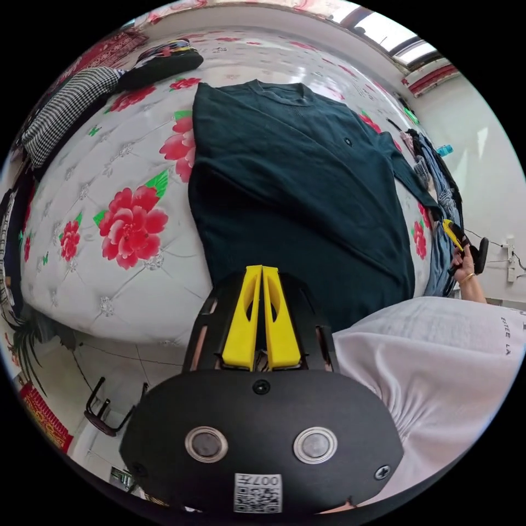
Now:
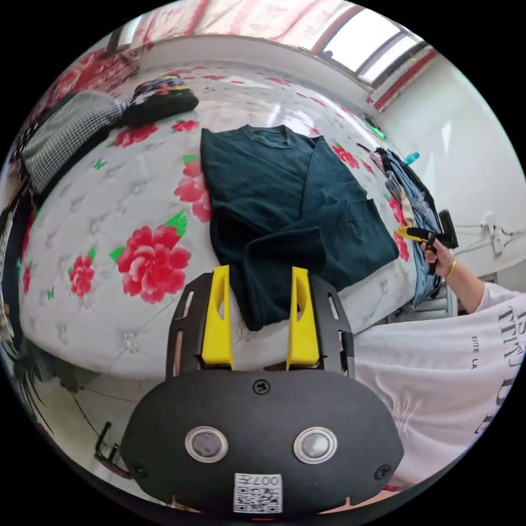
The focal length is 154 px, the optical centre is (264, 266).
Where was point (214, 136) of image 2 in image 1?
[213, 90]
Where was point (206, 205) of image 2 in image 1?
[191, 162]
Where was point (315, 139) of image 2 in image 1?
[339, 103]
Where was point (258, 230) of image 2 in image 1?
[245, 190]
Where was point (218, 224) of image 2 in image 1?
[197, 183]
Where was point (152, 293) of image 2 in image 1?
[126, 257]
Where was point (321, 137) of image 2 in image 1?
[346, 103]
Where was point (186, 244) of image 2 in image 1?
[164, 206]
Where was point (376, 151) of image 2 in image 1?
[408, 132]
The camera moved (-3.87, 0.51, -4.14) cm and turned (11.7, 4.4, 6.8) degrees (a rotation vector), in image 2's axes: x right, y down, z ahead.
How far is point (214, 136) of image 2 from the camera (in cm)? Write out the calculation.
Same point in image 1: (213, 90)
Lens distortion: too large to triangulate
Depth by eye ≈ 25.3 cm
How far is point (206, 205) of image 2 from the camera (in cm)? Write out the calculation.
Same point in image 1: (191, 162)
Lens distortion: too large to triangulate
Depth by eye ≈ 24.1 cm
